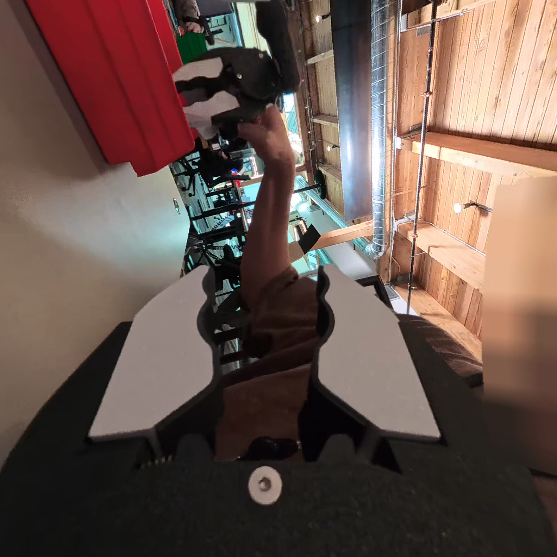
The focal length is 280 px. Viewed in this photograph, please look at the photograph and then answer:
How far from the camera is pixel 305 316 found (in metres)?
0.45

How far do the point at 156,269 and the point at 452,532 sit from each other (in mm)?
394

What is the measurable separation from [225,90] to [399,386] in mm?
429

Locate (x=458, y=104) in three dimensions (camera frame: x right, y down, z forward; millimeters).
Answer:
(2027, -1964, 3375)

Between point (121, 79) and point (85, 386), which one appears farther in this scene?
point (121, 79)

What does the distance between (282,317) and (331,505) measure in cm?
41.0

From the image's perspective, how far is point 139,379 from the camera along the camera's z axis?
0.230 ft

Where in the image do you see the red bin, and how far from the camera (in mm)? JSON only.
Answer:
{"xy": [95, 52], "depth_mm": 268}

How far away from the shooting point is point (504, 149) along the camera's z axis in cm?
279.6

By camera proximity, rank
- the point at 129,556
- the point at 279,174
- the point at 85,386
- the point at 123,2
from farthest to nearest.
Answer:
the point at 279,174
the point at 123,2
the point at 85,386
the point at 129,556

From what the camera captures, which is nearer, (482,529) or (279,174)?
(482,529)

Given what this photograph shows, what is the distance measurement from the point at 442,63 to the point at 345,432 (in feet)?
15.10

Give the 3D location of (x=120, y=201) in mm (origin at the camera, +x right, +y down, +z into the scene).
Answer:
(-186, -90, 330)

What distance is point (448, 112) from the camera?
3.55m

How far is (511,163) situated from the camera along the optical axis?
2500 mm

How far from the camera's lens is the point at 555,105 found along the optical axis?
2435 millimetres

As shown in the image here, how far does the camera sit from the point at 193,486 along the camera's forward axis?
1.85 inches

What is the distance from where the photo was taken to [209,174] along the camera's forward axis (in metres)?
3.69
